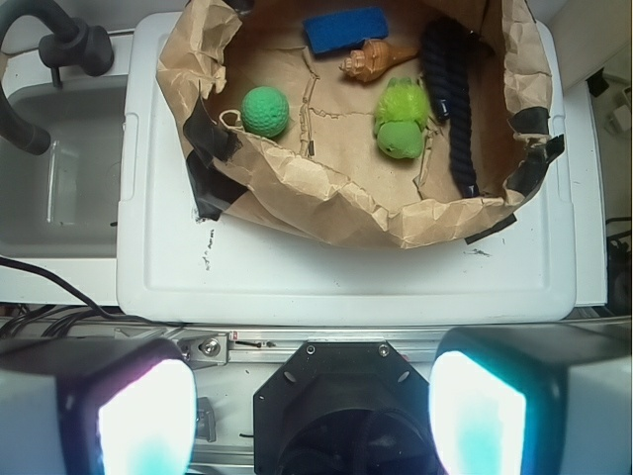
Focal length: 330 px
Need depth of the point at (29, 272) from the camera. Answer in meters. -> 0.309 meters
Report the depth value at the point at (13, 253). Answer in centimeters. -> 31.7 centimeters
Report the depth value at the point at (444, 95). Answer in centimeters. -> 27.0 centimeters
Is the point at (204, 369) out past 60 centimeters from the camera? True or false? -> false
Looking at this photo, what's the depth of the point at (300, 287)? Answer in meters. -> 0.276 meters
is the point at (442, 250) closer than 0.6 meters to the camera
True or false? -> true
